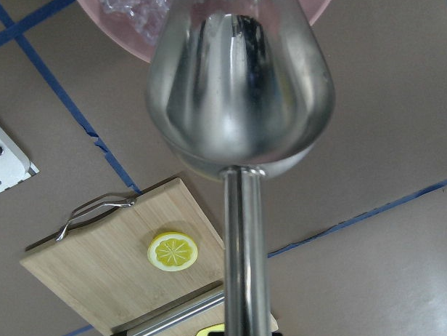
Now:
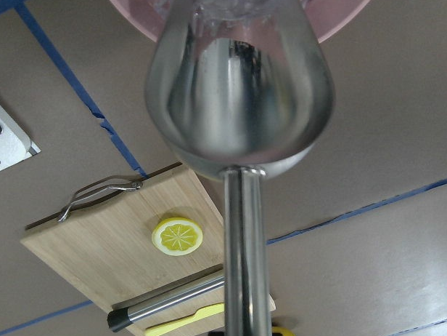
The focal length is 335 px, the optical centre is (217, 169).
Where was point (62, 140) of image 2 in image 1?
[59, 160]
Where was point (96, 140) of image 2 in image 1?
[91, 158]
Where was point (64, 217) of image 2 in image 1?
[62, 236]
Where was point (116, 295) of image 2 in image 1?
[115, 318]
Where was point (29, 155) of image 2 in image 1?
[28, 175]
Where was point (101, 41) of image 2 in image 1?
[93, 65]
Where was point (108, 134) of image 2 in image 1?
[102, 152]
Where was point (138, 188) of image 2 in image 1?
[132, 203]
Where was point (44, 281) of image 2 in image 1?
[44, 305]
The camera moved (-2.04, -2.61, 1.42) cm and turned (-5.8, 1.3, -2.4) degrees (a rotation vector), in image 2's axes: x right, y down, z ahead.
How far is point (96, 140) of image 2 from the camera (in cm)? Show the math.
In image 1: (91, 158)
Lens distortion: small
With the camera's turn undone = (91, 158) rotated by (5.8, -1.3, 2.4) degrees = (82, 118)
Shift in y = 118 − 140 = -22 px
Pixels from centre = 118 − 169 = -51 px
Depth = (focal length × move down − pixels from centre × move ahead) ÷ shift = (335 × (-2.61) − (-51) × 1.42) ÷ (-22) = (-874.35 − (-72.42)) ÷ (-22) = -801.93 ÷ (-22) = 36.5 cm
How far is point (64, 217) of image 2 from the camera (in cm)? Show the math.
In image 1: (62, 236)
Lens distortion: small
With the camera's turn undone = (62, 236) rotated by (5.8, -1.3, 2.4) degrees = (53, 195)
Shift in y = 195 − 217 = -22 px
Pixels from centre = 195 − 169 = 26 px
Depth = (focal length × move down − pixels from centre × move ahead) ÷ shift = (335 × (-2.61) − 26 × 1.42) ÷ (-22) = (-874.35 − 36.92) ÷ (-22) = -911.27 ÷ (-22) = 41.4 cm
